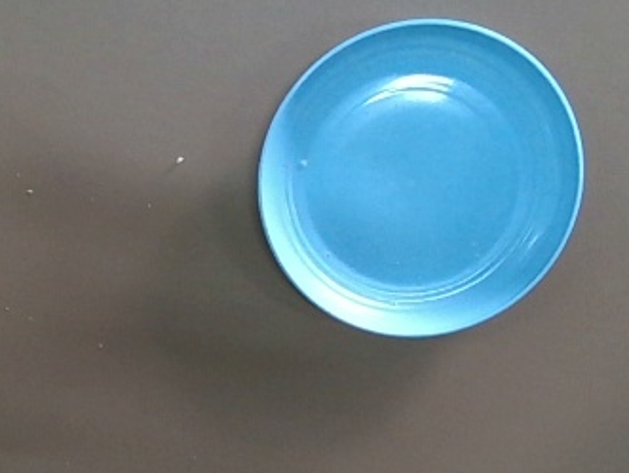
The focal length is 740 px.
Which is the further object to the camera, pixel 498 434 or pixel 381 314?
pixel 498 434

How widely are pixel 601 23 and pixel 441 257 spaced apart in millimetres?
171

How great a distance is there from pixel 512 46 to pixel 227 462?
338mm

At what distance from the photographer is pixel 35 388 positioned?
1.661ft

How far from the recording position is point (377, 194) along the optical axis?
1.606 ft

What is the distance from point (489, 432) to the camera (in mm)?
542

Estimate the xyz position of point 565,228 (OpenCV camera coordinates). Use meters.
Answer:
(0.153, -0.004, 0.483)

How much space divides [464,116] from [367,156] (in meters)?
0.064

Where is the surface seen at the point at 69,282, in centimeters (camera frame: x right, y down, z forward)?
(-17.0, 3.1, 49.1)

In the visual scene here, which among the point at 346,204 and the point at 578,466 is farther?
the point at 578,466

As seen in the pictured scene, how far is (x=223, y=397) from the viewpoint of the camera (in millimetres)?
520

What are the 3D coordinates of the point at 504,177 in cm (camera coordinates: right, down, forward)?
(11.8, -3.7, 49.1)

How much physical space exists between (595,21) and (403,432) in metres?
0.297

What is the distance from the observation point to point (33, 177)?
472mm

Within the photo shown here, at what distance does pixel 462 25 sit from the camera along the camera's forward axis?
0.453 meters

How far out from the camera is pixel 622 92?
494 mm

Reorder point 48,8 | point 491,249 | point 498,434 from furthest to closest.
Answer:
1. point 498,434
2. point 491,249
3. point 48,8

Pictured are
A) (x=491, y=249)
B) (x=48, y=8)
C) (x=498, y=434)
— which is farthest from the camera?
(x=498, y=434)

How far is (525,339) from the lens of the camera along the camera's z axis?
20.77 inches

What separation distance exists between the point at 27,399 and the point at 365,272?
259 millimetres

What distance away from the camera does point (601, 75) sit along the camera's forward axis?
0.490 metres

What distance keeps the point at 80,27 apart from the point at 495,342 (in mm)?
347
